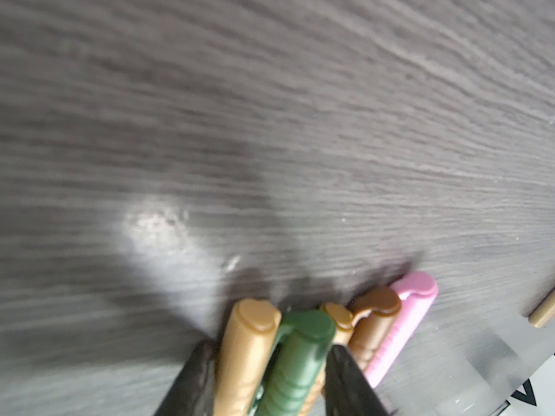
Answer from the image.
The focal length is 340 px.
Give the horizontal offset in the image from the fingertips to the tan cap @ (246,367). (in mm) 5 left
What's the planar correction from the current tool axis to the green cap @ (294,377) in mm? 9 right, then 8 down
